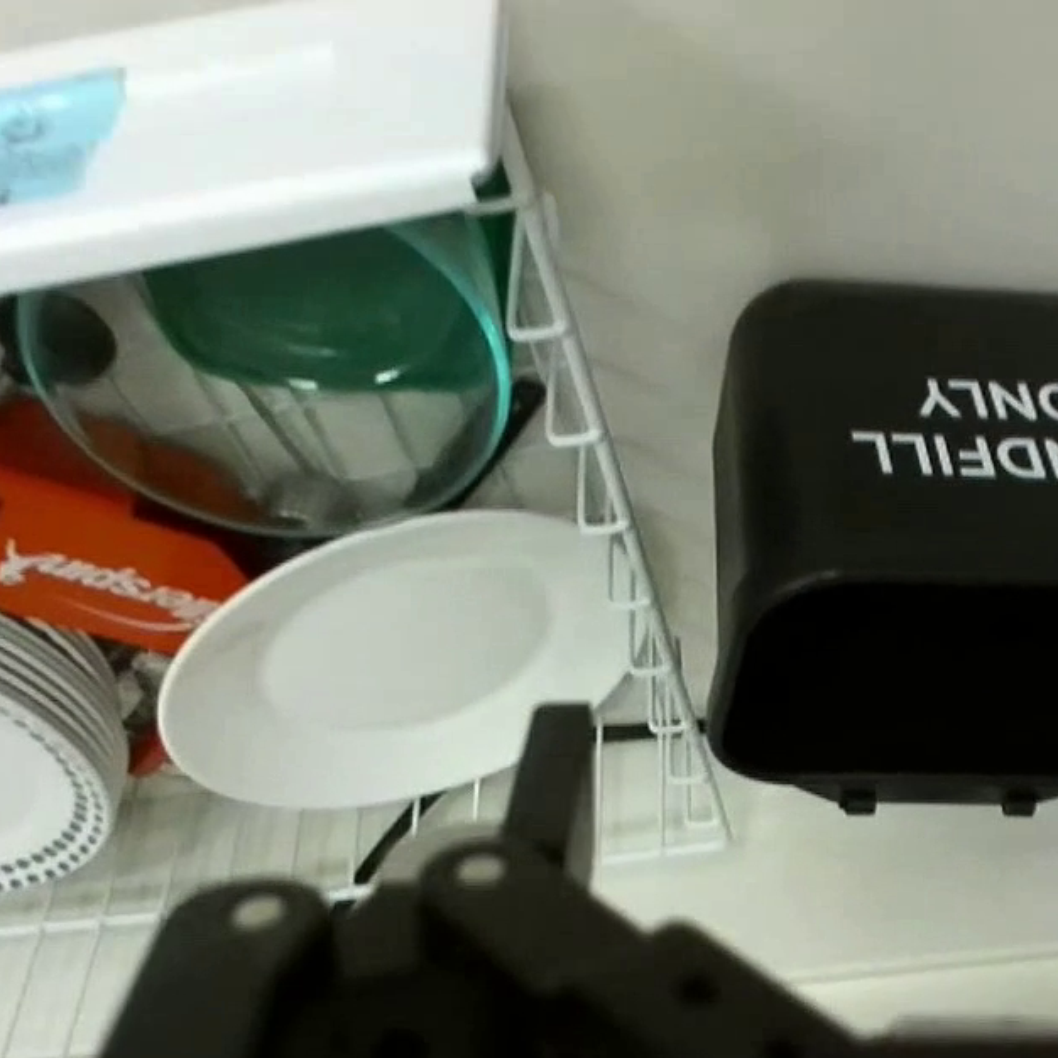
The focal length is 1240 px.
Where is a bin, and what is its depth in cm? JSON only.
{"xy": [986, 516], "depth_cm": 39.0}
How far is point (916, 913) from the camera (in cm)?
65.6
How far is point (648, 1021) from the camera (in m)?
0.088
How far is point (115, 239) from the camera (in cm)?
28.4
